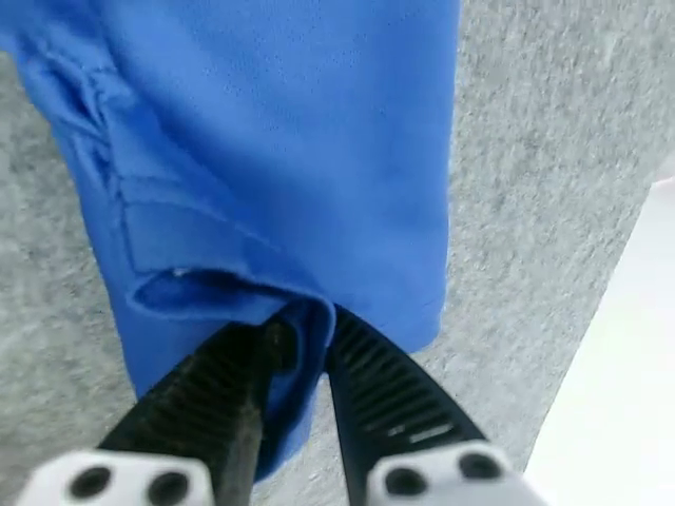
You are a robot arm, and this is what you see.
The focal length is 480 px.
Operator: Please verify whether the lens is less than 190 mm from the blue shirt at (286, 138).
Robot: yes
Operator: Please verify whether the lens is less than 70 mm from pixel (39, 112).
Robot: no
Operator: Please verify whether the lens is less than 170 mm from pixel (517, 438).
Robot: no
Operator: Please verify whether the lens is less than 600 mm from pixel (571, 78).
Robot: yes
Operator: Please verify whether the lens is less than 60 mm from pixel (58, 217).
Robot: no
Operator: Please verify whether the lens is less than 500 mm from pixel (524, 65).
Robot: yes
